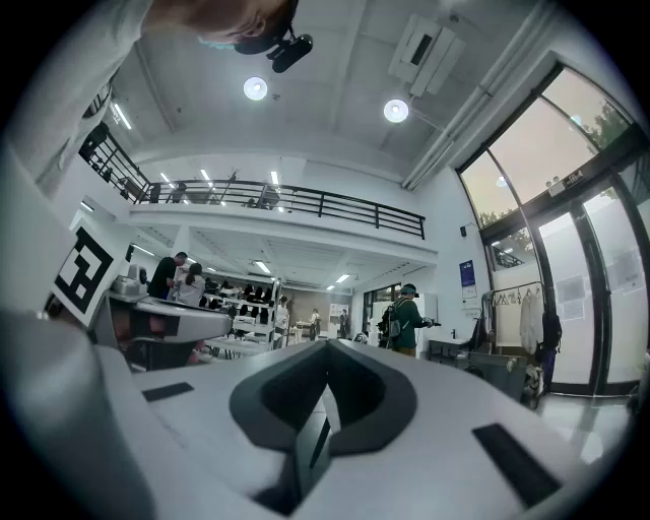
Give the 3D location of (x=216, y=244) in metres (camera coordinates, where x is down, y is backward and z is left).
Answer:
(-0.545, -3.806, 3.174)

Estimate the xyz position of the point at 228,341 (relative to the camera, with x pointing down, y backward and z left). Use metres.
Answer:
(1.451, -2.364, 1.851)

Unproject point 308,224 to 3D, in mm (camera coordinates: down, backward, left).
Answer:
(-696, -2722, 361)

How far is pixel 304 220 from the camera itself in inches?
107.35

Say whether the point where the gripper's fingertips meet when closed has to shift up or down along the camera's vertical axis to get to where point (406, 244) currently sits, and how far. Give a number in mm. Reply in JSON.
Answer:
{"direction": "up", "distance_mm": 455}

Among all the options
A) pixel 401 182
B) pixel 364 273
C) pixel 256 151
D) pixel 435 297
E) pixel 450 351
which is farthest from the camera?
pixel 364 273

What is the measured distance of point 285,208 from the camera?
119.28 inches

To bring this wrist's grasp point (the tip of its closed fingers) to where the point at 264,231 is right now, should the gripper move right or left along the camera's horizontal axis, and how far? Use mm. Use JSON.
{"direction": "left", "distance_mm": 1150}

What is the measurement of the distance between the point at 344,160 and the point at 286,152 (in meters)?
1.552

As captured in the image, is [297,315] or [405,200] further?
[297,315]

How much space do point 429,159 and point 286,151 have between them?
12.078 feet

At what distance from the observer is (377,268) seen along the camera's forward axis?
4656mm

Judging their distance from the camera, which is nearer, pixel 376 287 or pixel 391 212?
pixel 391 212

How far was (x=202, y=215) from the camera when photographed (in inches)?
98.80

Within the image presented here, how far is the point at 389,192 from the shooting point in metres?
3.823

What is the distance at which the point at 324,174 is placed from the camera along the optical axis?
362.0cm

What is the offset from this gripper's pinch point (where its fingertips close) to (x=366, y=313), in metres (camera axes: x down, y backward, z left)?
(1.967, -5.832, -1.539)

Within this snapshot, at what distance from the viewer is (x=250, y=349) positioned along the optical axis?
2.231m

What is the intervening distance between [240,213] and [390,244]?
9.823ft

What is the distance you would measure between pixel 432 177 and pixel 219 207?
5181mm

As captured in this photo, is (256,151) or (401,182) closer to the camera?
(256,151)

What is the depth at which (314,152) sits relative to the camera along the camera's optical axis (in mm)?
3557

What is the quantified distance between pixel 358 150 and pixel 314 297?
5410mm

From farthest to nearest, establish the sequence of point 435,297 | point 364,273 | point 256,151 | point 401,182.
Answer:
point 364,273 → point 401,182 → point 256,151 → point 435,297

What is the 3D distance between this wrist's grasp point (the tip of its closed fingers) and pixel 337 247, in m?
2.801

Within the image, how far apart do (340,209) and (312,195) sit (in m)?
0.724

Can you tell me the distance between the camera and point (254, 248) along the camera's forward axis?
3.880m
